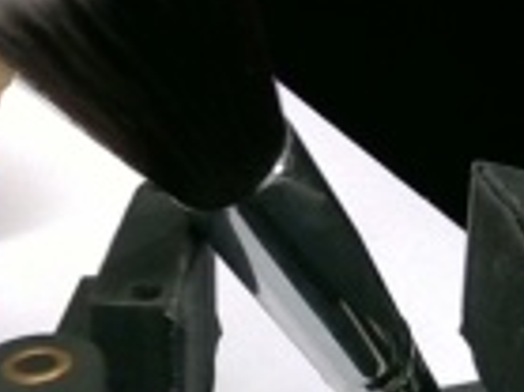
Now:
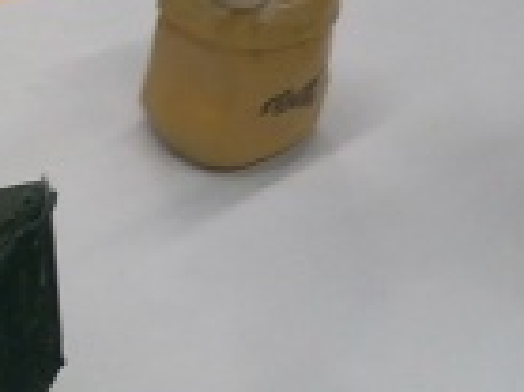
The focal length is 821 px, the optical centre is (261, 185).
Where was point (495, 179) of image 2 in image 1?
hidden
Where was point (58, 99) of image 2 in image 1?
out of view
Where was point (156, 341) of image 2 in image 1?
out of view
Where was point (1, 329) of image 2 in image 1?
on the gripper
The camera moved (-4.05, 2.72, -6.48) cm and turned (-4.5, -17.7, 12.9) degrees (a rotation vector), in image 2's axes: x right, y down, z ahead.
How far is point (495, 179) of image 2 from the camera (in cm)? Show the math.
Match in image 1: hidden, so can't triangulate
Depth: about 38.0 cm
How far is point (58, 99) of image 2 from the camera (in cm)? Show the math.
Match in image 1: out of view, so can't triangulate
Depth: about 39.4 cm
